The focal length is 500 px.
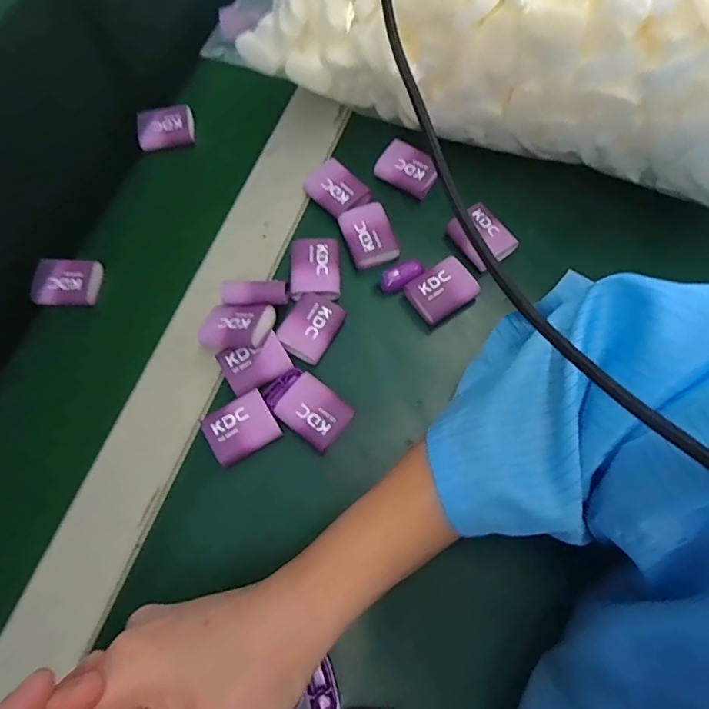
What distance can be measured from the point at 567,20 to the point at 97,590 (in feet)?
1.295

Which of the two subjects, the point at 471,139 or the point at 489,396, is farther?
the point at 471,139

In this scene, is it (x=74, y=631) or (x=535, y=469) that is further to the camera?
(x=74, y=631)

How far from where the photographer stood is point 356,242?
0.359 meters

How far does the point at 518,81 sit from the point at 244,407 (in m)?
0.255

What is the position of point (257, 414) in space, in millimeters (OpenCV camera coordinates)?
(-61, 38, 316)

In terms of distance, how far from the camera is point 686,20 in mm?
233

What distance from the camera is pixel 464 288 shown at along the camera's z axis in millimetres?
344

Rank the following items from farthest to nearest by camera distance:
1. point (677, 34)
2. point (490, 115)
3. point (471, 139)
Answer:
point (471, 139), point (490, 115), point (677, 34)

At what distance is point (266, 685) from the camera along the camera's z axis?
0.199m

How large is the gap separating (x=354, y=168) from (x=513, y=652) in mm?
344

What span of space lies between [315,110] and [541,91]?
194mm

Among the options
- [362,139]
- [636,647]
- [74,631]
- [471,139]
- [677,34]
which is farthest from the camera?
[362,139]

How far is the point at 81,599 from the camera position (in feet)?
0.924

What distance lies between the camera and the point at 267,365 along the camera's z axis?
1.077 feet

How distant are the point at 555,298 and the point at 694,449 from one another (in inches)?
6.77

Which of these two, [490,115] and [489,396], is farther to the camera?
[490,115]

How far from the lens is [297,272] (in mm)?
352

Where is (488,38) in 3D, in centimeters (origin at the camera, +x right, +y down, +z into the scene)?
(7.5, -17.7, 28.1)

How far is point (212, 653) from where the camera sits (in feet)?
0.645

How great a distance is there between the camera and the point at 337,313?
341mm

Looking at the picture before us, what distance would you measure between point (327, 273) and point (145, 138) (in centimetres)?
19.6

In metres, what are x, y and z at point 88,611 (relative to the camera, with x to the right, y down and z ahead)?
(-0.148, 0.143, 0.278)
